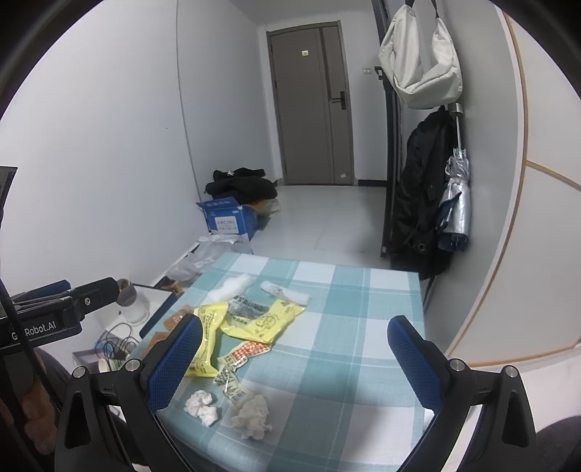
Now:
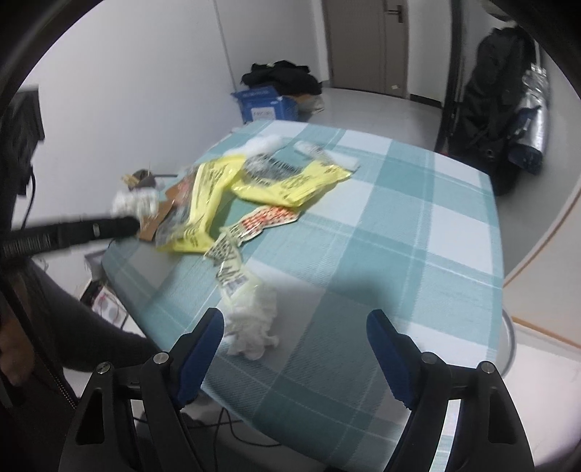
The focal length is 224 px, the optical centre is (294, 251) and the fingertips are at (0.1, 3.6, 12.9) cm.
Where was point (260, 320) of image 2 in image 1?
[259, 417]
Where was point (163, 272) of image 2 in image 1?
[181, 389]
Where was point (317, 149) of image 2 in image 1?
[277, 289]
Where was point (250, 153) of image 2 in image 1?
[229, 296]
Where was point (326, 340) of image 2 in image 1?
[302, 422]
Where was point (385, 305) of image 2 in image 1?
[336, 397]
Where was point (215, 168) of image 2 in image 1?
[207, 313]
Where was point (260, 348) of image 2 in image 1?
[262, 432]
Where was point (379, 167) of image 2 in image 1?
[326, 296]
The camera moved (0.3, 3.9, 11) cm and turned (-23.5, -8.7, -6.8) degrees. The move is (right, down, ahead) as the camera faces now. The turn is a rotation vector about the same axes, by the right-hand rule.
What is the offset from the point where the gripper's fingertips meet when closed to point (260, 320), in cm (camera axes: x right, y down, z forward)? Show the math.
Same point in image 1: (259, 417)
Lens distortion: too large to triangulate
Estimated depth ≈ 14.5 cm
Right of the camera ≈ -2.3 cm
Down from the camera ≈ 4.7 cm
Offset = (right, down, depth) - fingertips = (-2.3, 4.7, 14.5) - (0.1, 3.6, 12.9) = (-2.4, 1.1, 1.6) cm
Would closing now pinch that exact spot? maybe
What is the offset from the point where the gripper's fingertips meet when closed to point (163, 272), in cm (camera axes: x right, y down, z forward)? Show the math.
Same point in image 1: (181, 389)
Lens distortion: too large to triangulate
Estimated depth ≈ 20.2 cm
Right of the camera ≈ -13.5 cm
Down from the camera ≈ 2.2 cm
Offset = (right, down, depth) - fingertips = (-13.5, 2.2, 20.2) - (0.1, 3.6, 12.9) = (-13.6, -1.4, 7.3) cm
Would closing now pinch that exact spot? no
